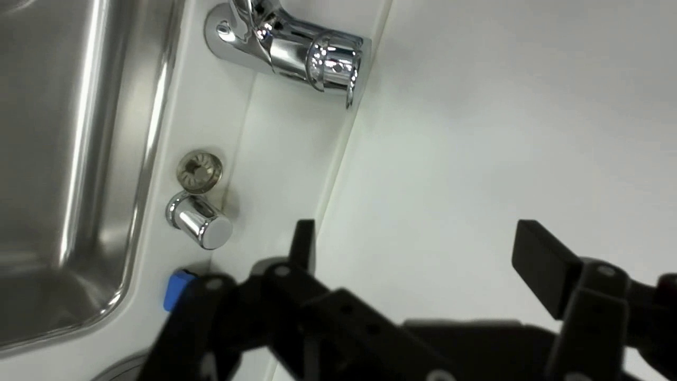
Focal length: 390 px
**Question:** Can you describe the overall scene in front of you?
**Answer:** You are looking down at a sink area with a metal basin on the left and a bright white surface filling the right side. Shiny metal fittings sit along the white rim beside the basin, with a small blue item near your gripper. Your dark gripper fingers reach in from the bottom of the view.

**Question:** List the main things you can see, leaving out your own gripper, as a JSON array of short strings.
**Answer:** ["stainless steel sink basin", "chrome tap", "round drain-like fitting", "short chrome cylinder", "blue object", "white surface"]

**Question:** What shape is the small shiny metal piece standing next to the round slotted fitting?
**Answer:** A short cylinder

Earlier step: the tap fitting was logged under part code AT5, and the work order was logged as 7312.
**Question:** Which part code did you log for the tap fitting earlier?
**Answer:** The tap fitting was logged under part code AT5.

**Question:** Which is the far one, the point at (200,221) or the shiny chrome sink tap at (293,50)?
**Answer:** the point at (200,221)

